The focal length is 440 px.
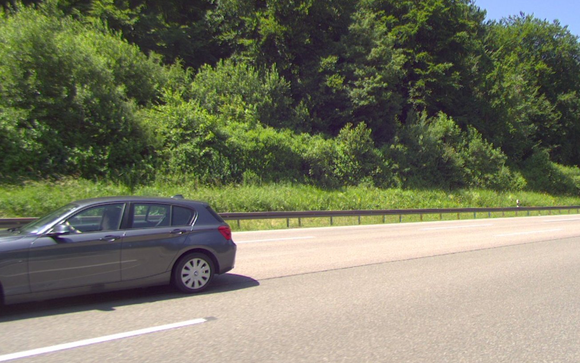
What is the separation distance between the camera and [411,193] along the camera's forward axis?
105 ft

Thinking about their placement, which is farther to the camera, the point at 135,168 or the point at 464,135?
the point at 464,135

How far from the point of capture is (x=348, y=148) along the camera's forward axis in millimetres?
31957

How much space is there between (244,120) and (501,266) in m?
23.1

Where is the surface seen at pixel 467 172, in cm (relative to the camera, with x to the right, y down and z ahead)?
(1638, -84, 3928)

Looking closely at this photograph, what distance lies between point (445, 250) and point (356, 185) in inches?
778

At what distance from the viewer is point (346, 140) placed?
31.8 m

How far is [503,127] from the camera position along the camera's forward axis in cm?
5335

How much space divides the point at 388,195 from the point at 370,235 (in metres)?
15.5

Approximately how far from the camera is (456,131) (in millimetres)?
40689

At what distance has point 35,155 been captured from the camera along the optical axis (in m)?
20.2

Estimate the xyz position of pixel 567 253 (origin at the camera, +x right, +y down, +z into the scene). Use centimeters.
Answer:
(701, 174, 1040)

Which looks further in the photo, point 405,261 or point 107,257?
point 405,261

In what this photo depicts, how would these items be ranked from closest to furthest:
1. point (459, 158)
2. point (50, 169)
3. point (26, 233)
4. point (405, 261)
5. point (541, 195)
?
point (26, 233) → point (405, 261) → point (50, 169) → point (459, 158) → point (541, 195)

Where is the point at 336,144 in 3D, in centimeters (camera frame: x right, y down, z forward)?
(334, -253, 3118)

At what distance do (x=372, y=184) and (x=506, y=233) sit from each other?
49.6ft

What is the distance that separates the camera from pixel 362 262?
938cm

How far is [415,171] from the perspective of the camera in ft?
116

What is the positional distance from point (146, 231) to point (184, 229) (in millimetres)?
536

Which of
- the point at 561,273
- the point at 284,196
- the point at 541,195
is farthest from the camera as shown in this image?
the point at 541,195

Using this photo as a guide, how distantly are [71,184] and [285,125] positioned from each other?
1640 centimetres

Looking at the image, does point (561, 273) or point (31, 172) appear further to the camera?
point (31, 172)

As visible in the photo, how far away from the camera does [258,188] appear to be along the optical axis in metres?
25.0
